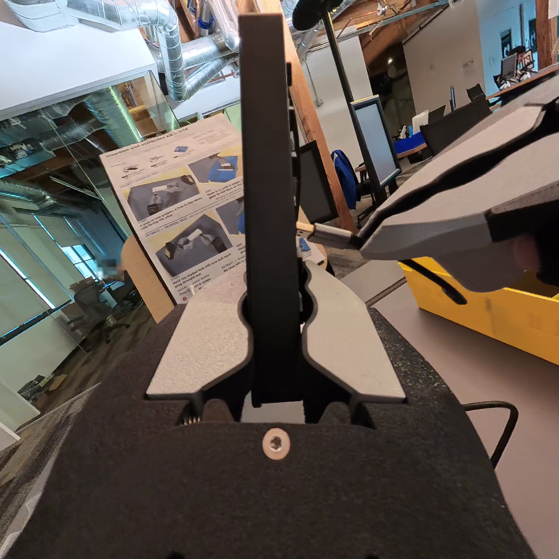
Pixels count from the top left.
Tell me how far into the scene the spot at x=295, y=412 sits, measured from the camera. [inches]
14.3 in
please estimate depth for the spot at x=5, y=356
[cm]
295.7 cm
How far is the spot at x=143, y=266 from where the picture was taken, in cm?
41.3 cm
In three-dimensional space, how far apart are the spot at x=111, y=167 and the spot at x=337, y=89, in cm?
580.8 cm
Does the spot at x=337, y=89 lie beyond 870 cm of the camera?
No
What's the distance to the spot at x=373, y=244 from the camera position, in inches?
4.8 in
